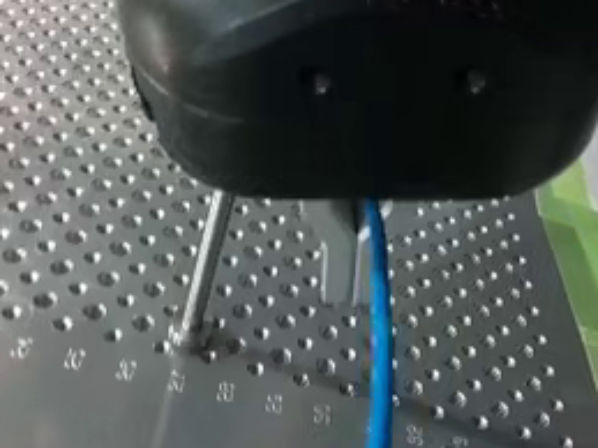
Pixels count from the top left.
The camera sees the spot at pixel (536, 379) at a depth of 12.9 in.
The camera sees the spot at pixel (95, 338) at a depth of 11.0 in.
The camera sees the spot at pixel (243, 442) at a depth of 10.3 in.
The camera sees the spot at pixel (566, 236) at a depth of 16.9 in.
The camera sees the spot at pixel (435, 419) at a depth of 11.6 in.
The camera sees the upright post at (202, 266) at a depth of 10.4 in.
